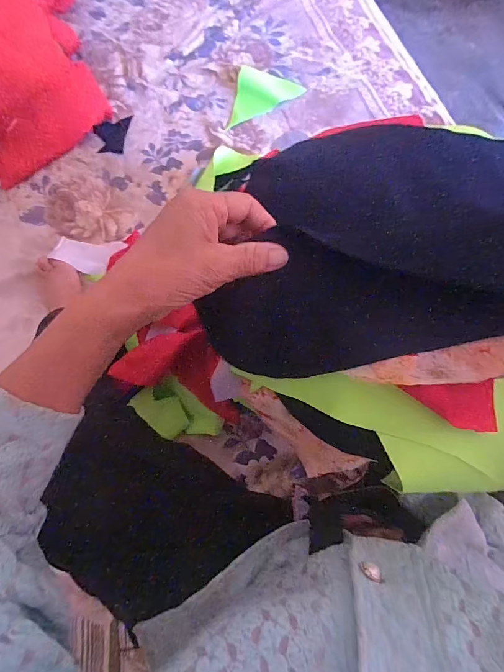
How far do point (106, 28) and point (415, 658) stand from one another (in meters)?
1.198

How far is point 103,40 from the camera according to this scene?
32.19 inches

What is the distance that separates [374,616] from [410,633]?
0.022 m

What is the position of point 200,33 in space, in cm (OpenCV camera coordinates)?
(-12.0, -70.6, 81.2)

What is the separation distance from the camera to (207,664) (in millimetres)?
188

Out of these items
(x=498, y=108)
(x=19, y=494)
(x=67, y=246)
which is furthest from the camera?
(x=498, y=108)

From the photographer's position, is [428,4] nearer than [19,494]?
No

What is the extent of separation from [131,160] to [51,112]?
0.181 meters

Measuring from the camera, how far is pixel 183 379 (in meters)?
0.547

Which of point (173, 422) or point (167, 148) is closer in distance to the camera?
point (173, 422)

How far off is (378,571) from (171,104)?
0.889 meters

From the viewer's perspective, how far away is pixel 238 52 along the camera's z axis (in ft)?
2.611

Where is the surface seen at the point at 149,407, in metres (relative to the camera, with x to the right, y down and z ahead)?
(-0.153, 0.106, 0.519)

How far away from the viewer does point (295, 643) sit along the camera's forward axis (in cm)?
21.3

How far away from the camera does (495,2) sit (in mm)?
1723

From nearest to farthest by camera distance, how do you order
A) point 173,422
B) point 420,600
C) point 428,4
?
1. point 420,600
2. point 173,422
3. point 428,4

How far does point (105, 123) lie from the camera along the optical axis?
2.422 feet

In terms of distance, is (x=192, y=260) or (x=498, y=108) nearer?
(x=192, y=260)

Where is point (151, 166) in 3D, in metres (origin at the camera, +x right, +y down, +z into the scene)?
(-0.206, -0.348, 0.714)

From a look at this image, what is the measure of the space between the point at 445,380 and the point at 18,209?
790 millimetres

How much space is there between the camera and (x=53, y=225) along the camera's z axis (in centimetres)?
66.9

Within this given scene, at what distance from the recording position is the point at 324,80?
0.766 m

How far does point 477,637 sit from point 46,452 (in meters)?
0.291
